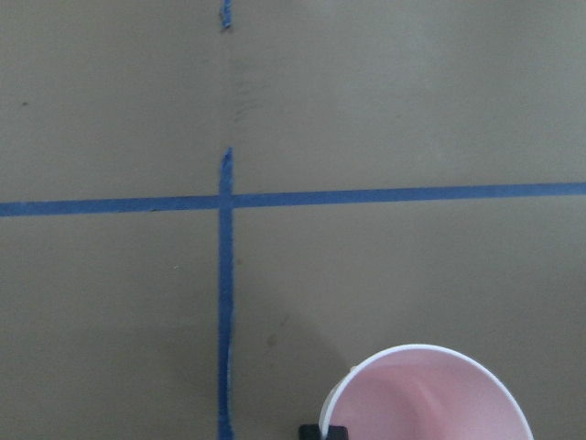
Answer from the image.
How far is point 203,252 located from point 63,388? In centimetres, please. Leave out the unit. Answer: 11.4
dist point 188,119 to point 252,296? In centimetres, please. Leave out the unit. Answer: 13.9
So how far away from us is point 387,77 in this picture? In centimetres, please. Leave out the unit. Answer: 34.2
